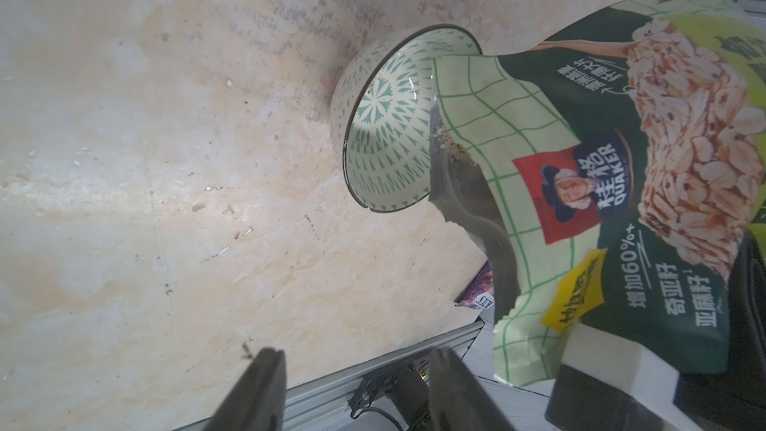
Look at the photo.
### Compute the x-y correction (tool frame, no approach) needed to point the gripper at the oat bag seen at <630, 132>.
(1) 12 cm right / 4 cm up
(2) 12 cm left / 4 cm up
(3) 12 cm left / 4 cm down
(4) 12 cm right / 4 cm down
1

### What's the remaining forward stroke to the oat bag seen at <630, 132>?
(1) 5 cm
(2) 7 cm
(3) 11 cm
2

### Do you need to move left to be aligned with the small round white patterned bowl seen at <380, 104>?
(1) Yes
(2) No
2

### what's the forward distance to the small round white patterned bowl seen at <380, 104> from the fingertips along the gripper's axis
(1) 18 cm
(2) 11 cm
1

